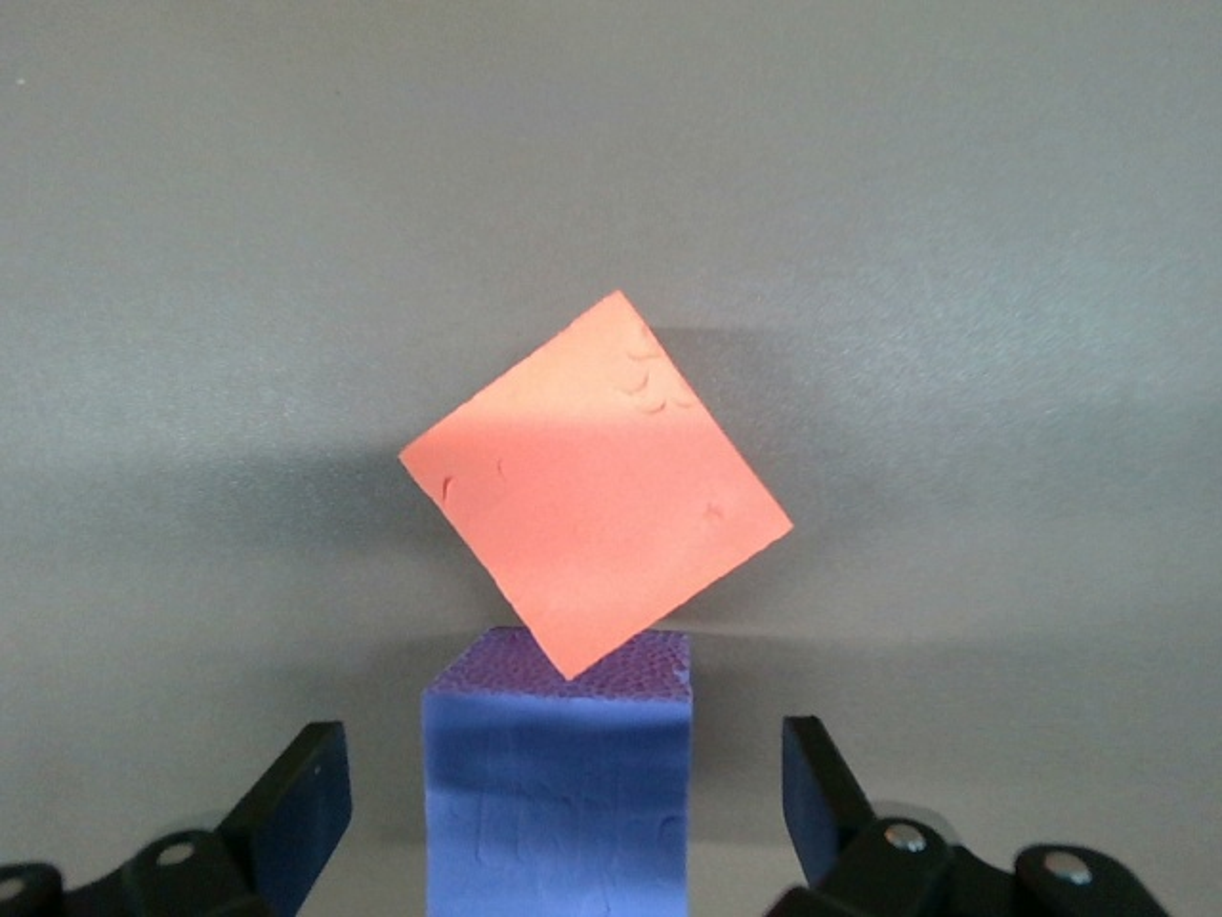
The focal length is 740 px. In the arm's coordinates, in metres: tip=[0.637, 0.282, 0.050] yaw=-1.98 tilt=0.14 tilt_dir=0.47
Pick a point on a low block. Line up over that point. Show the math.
Low block: pixel (558, 778)
Spot straight below the gripper: (566, 730)
Offset right in the picture ≈ -0.002 m
Offset up in the picture ≈ -0.012 m
Picture right, in the arm's axes = (cos(yaw), sin(yaw)) = (cos(-1.98), sin(-1.98)) = (-0.398, -0.917)
Picture up, in the arm's axes = (-sin(yaw), cos(yaw)) = (0.917, -0.398)
Move = offset right × picture right + offset up × picture up = -0.002 × (-0.398, -0.917) + (-0.012) × (0.917, -0.398) = (-0.010, 0.007) m
Goal = tip + move = (0.637, 0.282) + (-0.010, 0.007) = (0.627, 0.289) m
Distance to move = √((-0.010)² + 0.007²) = 0.012 m
Lined up before the move (within 0.02 m)? 0.012 < 0.02, so yes
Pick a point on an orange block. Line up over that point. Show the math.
Orange block: pixel (587, 476)
Spot straight below the gripper: (566, 730)
Offset right in the picture ≈ 0.006 m
Offset up in the picture ≈ 0.056 m
Picture right, in the arm's axes = (cos(yaw), sin(yaw)) = (cos(-1.98), sin(-1.98)) = (-0.398, -0.917)
Picture up, in the arm's axes = (-sin(yaw), cos(yaw)) = (0.917, -0.398)
Move = offset right × picture right + offset up × picture up = 0.006 × (-0.398, -0.917) + 0.056 × (0.917, -0.398) = (0.049, -0.028) m
Goal = tip + move = (0.637, 0.282) + (0.049, -0.028) = (0.686, 0.254) m
Distance to move = √(0.049² + (-0.028)²) = 0.056 m
Lined up before the move (within 0.02 m)? 0.056 ≥ 0.02, so no
